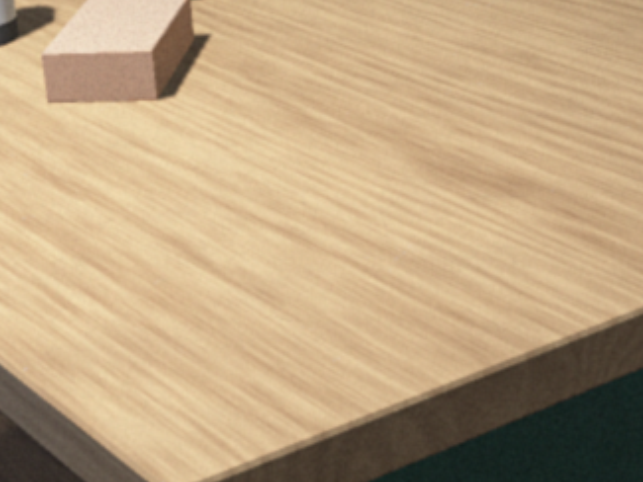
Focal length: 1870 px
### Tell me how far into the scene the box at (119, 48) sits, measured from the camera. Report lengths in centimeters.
approx. 112.2 centimetres

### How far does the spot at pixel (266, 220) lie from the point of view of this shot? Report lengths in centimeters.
approx. 94.2 centimetres

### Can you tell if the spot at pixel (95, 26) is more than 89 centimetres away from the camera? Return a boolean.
true

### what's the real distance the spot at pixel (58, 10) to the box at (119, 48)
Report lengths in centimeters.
approx. 22.0 centimetres

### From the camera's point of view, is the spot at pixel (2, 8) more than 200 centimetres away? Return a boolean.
false

